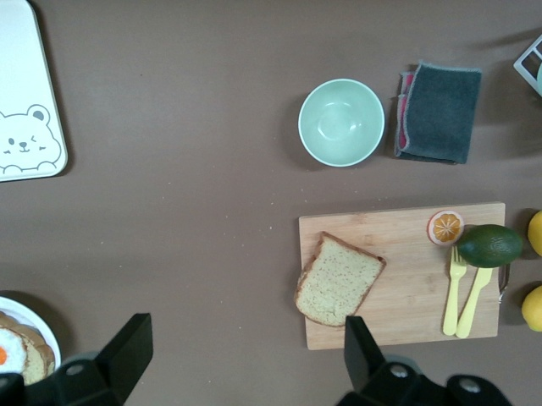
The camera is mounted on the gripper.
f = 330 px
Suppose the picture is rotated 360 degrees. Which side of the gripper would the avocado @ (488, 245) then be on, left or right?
right
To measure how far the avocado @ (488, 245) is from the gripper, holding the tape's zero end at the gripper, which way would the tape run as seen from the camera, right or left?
right
